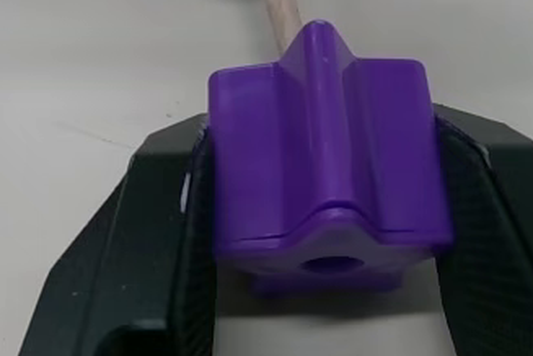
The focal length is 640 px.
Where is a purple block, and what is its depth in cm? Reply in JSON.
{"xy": [328, 178], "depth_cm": 7.3}
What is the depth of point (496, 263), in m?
0.068
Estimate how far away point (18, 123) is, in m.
0.109
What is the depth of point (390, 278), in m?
0.089
